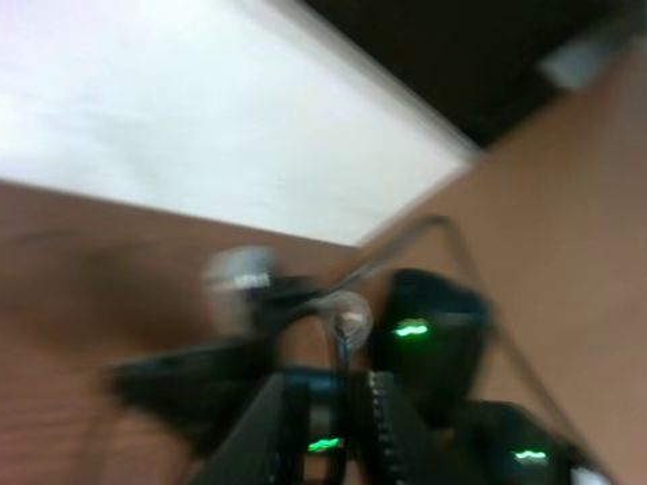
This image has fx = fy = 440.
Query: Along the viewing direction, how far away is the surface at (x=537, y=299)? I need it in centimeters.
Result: Roughly 88.5 cm from the viewpoint.
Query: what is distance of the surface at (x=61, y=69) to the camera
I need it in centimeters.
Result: Approximately 45.7 cm.
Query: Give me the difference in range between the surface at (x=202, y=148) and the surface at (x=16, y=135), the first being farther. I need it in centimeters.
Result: About 13.4 cm.
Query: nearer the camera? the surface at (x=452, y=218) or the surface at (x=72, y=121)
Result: The surface at (x=72, y=121).
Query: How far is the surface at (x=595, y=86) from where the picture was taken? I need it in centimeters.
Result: The camera is 86.3 cm from the surface at (x=595, y=86).
